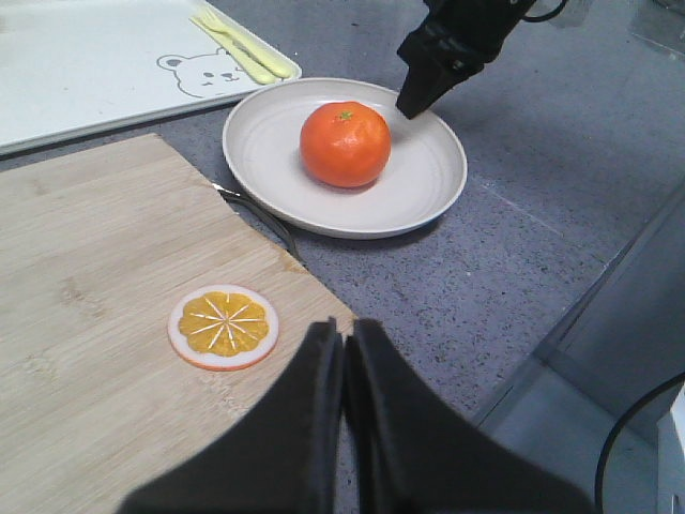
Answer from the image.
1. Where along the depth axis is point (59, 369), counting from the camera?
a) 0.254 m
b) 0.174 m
a
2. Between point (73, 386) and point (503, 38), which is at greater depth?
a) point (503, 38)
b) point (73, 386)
a
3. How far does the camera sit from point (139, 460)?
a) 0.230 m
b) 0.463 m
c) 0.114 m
a
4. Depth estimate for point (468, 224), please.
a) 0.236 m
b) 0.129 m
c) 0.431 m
c
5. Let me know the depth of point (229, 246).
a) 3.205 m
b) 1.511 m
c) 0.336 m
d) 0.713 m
c
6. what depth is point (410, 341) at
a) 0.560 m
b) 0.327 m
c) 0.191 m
b
